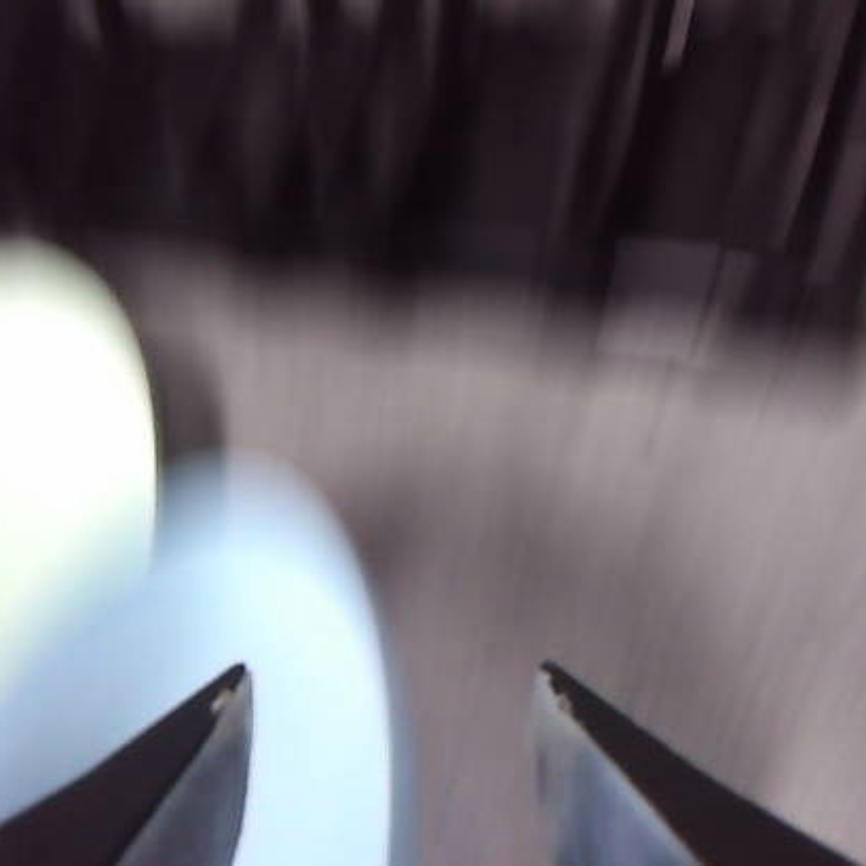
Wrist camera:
The pale blurred blue plate located at [275, 700]: nearer than 0.5 m to the end effector's fingertips? Write 1 for yes and 0 for no.
Answer: 1
